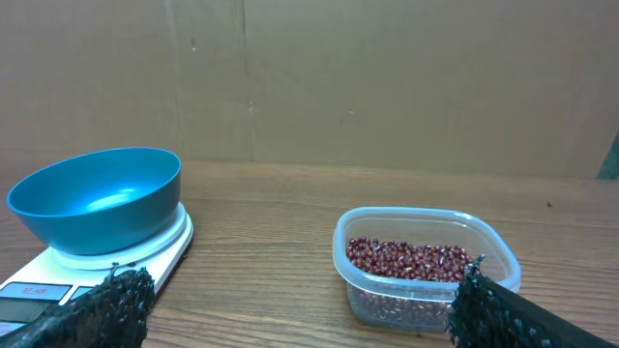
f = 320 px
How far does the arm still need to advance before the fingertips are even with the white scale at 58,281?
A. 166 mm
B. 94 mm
A.
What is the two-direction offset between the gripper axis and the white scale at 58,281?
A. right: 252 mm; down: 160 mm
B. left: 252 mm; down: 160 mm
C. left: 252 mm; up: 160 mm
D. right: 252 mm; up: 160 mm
B.
